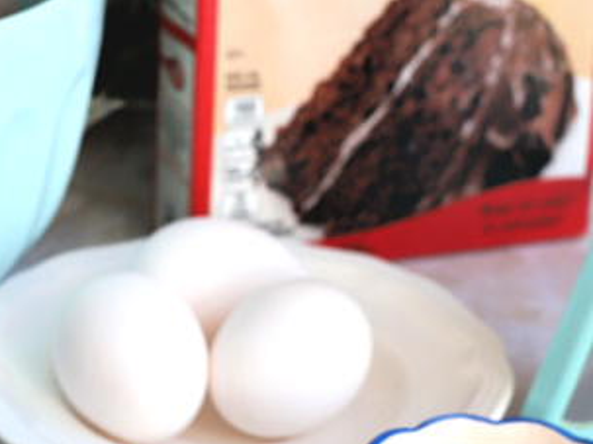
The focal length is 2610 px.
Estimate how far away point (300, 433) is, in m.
0.786
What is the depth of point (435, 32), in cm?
86.5
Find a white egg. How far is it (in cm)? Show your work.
Position in the image: (132, 356)
Opposite edges: (94, 278), (167, 439)
Size in pixels = √((167 − 94)² + (439 − 278)²) = 177 px
Real size ≈ 5.2 cm
Depth = focal length × real size ÷ size in pixels = 2610 × 5.2 ÷ 177 = 76.7 cm
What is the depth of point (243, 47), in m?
0.851
